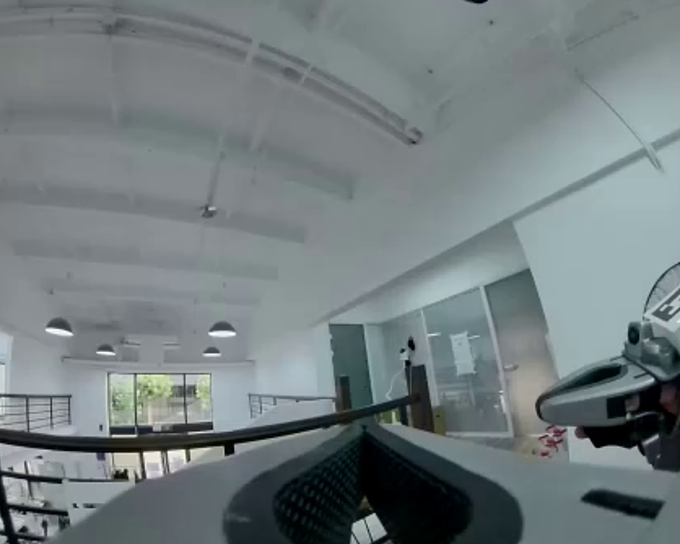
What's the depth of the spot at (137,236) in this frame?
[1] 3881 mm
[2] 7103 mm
[1] 3881 mm
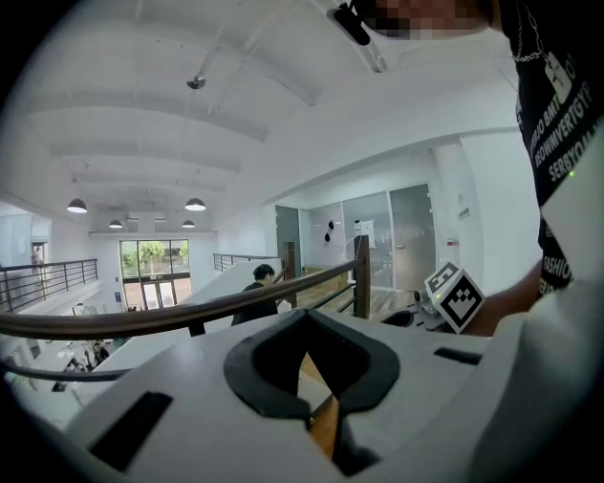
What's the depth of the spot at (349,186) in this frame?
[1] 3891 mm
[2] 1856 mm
[1] 3891 mm
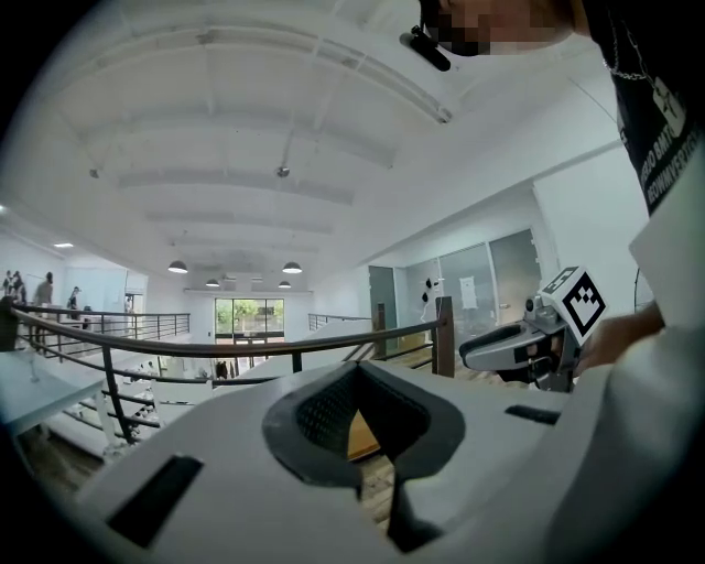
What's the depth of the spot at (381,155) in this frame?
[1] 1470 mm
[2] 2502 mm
[2] 2502 mm
